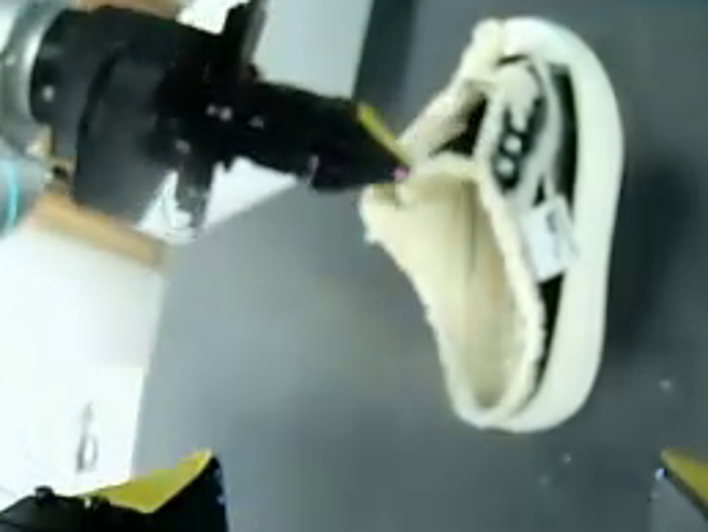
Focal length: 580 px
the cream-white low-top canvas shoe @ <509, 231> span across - 14 centimetres
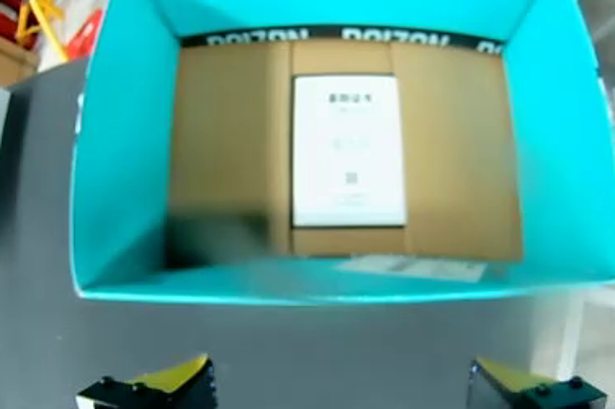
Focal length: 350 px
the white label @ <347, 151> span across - 11 centimetres
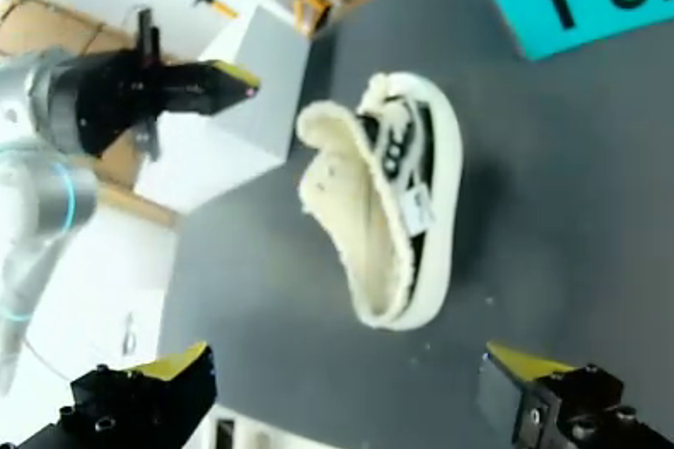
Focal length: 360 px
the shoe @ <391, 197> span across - 14 centimetres
